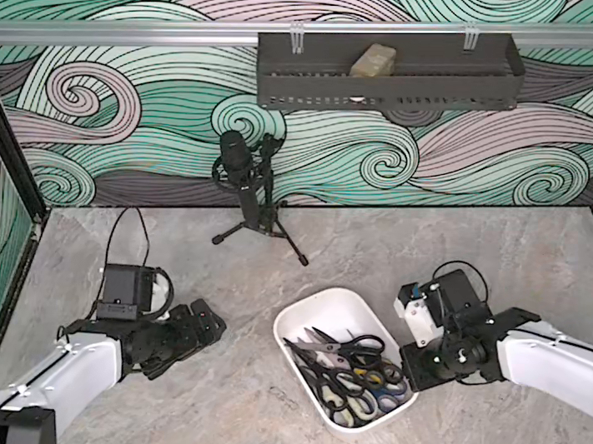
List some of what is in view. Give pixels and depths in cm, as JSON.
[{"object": "black microphone on tripod", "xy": [245, 162], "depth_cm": 98.2}]
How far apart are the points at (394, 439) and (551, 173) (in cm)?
65.1
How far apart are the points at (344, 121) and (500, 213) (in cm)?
36.8
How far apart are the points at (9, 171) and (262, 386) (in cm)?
64.8
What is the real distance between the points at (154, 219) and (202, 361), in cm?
35.3
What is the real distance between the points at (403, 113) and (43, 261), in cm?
73.1
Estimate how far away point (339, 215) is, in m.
1.239
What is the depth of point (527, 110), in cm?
111.0
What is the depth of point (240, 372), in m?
0.998
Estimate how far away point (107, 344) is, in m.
0.640
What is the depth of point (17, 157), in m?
1.151
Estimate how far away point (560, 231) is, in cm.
120.3
